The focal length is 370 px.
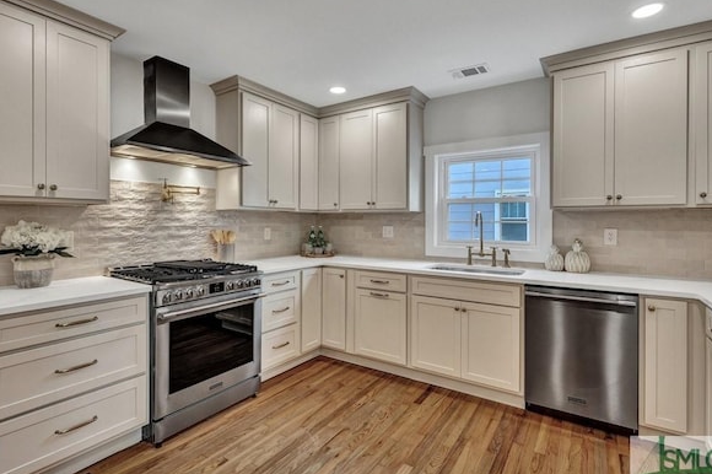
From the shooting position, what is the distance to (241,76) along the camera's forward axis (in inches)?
122

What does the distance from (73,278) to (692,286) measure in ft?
12.7

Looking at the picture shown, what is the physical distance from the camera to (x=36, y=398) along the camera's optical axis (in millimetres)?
1813

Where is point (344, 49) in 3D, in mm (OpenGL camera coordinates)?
(-78, 1301, -2563)

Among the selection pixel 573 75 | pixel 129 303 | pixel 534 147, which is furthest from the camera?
pixel 534 147

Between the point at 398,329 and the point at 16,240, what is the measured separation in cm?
254

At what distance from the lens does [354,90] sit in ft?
11.1

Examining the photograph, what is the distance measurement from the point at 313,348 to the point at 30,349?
6.86 ft

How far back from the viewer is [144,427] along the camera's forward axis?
7.50 ft

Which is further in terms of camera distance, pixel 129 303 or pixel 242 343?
pixel 242 343

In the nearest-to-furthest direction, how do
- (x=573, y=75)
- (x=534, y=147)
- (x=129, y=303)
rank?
(x=129, y=303) → (x=573, y=75) → (x=534, y=147)

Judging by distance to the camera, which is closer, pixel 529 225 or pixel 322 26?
pixel 322 26

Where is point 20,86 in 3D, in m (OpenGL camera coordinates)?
(-1.78, 0.80, -2.00)

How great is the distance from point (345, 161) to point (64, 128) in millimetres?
2259

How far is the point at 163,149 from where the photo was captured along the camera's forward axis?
2416 mm

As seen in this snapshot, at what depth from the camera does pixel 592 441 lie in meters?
2.22

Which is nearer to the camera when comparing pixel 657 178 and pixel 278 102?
pixel 657 178

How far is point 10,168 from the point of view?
6.53 feet

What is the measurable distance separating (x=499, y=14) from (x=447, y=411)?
2.54 metres

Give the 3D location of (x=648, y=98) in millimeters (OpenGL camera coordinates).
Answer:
(1887, 891, -2346)

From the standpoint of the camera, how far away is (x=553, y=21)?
2.15 meters

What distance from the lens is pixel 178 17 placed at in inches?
85.6

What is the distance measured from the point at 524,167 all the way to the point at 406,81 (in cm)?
126
